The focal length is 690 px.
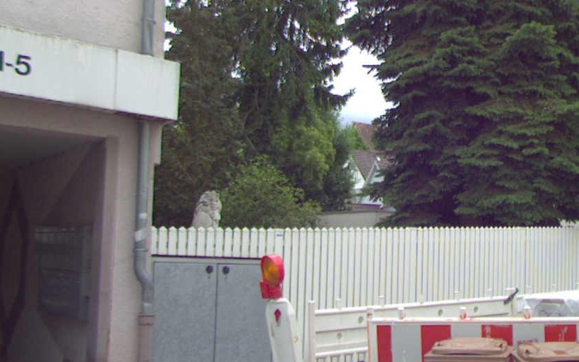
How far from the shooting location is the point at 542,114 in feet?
33.1

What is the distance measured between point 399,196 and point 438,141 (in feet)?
3.75

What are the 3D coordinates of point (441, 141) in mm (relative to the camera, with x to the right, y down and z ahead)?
(2490, -615, 10975)

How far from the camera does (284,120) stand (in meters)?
31.1

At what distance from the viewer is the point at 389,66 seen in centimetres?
1135

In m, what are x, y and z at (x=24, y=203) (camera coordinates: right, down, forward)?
(-3.47, 0.31, 9.77)

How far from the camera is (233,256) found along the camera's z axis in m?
7.15

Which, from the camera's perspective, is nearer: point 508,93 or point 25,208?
point 25,208

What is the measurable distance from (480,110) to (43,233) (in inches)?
246

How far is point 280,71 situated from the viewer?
30755 mm

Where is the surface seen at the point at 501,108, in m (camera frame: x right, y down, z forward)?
(3.25, -1.07, 10.22)

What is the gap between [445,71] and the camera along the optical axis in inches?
414

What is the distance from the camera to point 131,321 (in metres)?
6.38

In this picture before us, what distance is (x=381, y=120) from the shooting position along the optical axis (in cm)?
1319

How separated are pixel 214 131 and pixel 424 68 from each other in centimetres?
984

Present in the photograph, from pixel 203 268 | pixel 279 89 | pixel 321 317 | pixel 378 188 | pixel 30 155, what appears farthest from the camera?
pixel 279 89

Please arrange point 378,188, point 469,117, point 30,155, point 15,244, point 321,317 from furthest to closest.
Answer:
point 378,188
point 469,117
point 15,244
point 30,155
point 321,317

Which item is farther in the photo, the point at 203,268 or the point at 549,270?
the point at 549,270

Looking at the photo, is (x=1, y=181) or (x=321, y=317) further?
(x=1, y=181)

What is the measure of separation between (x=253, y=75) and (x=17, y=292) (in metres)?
24.4

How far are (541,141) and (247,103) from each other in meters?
23.9

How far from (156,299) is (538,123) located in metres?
6.40

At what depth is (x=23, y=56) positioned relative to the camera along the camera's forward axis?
580 centimetres
